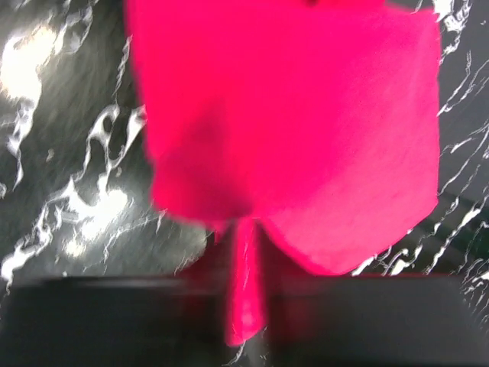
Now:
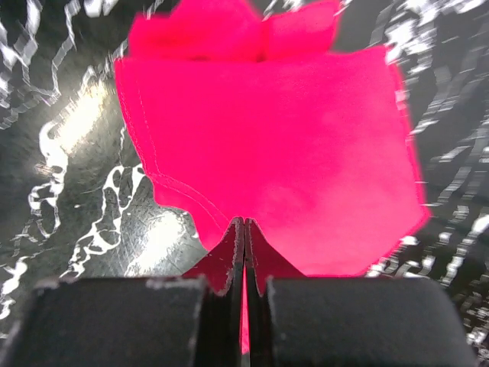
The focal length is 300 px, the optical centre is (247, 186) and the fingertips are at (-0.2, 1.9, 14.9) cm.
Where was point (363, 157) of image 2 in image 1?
[396, 141]
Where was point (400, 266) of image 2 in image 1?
[395, 254]
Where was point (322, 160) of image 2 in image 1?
[357, 139]
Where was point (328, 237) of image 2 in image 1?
[344, 224]
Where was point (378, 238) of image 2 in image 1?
[389, 229]
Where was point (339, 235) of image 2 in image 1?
[356, 222]
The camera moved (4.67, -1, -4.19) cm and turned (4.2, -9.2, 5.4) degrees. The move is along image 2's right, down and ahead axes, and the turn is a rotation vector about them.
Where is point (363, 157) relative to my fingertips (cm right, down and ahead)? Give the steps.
Same point in image 1: (396, 141)
Lens distortion: small
With the camera's turn undone = (396, 141) rotated by (-4.2, 9.2, -5.4) degrees = (455, 143)
Disparity in x = 455 − 363 = 92 px
Pixels from centre = 455 − 247 = 208 px
Depth = (focal length × move right − pixels from centre × move ahead) / disparity = (300 × 4.67 − 208 × (-4.19)) / 92 = (1401 − (-871.52)) / 92 = 2272.52 / 92 = 24.7 cm
Right of the camera = (x − centre x) × depth / focal length = (363 − 247) × 24.7 / 300 = 9.6 cm
Down from the camera = (y − centre y) × depth / focal length = (157 − 186) × 24.7 / 300 = -2.4 cm
From the fingertips = (right, down, depth) − fingertips = (9.6, -2.4, 24.7) − (-0.2, 1.9, 14.9) = (9.8, -4.3, 9.8) cm
Between the fingers? no
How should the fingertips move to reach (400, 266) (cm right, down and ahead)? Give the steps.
Same point in image 1: (395, 254)
Lens distortion: small
With the camera's turn undone = (395, 254) rotated by (-4.2, 9.2, -5.4) degrees = (472, 267)
Disparity in x = 472 − 400 = 72 px
Pixels from centre = 472 − 247 = 225 px
Depth = (focal length × move right − pixels from centre × move ahead) / disparity = (300 × 4.67 − 225 × (-4.19)) / 72 = (1401 − (-942.75)) / 72 = 2343.75 / 72 = 32.6 cm
Right of the camera ≈ 16.9 cm
Down from the camera ≈ 8.7 cm
From the fingertips = (right, down, depth) − fingertips = (16.9, 8.7, 32.6) − (-0.2, 1.9, 14.9) = (17.1, 6.8, 17.7) cm
Between the fingers? no
